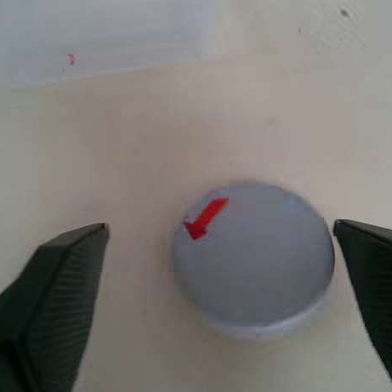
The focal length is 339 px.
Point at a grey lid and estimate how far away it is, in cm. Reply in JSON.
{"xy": [252, 260], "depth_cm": 9.6}
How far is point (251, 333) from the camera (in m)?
0.090
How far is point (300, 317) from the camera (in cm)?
9.0
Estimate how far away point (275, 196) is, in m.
0.110
